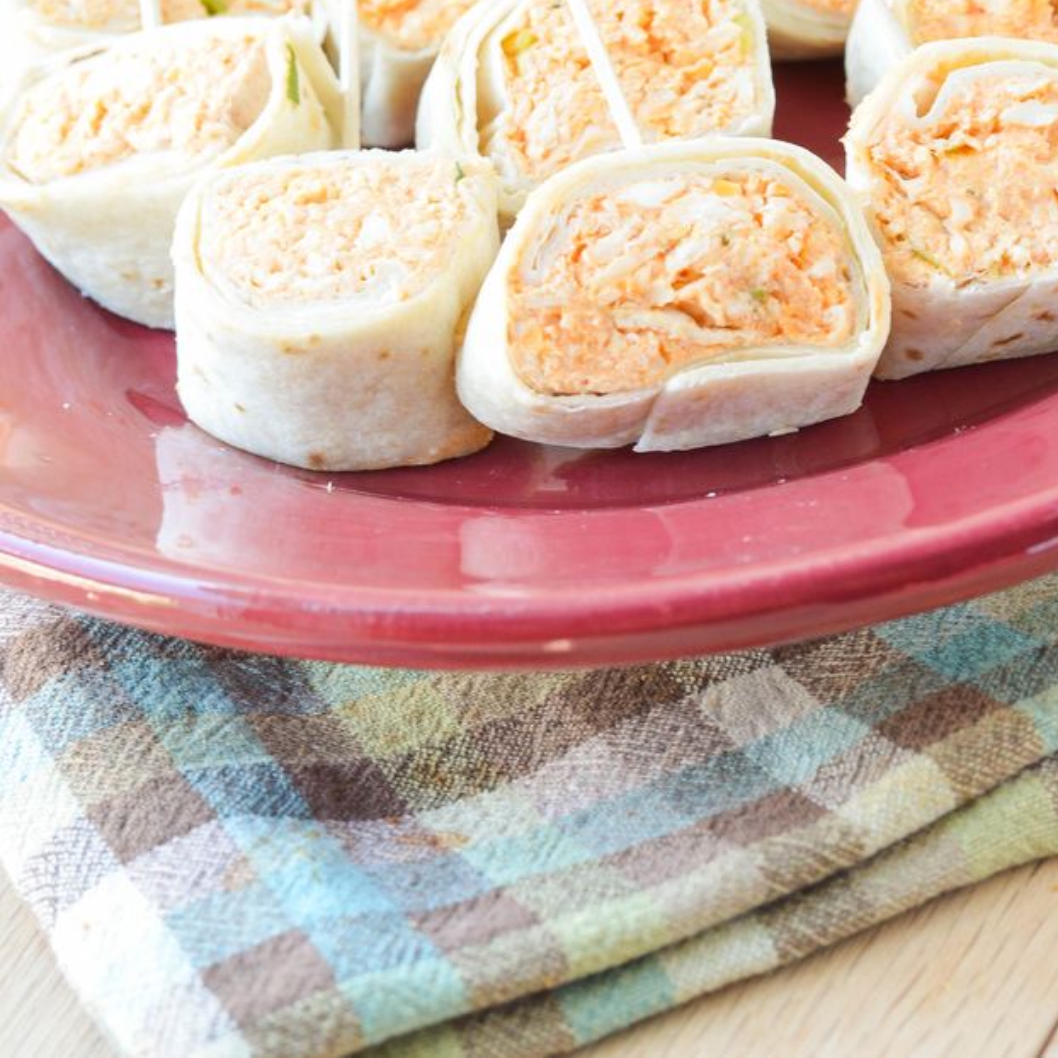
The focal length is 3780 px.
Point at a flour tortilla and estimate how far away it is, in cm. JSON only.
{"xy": [691, 386], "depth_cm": 36.4}
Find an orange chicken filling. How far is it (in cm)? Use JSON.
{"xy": [677, 279], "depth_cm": 37.2}
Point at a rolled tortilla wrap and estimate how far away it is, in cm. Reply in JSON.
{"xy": [679, 300], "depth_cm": 37.0}
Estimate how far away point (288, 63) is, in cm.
40.9
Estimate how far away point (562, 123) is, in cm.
40.4
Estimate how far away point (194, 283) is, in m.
0.375
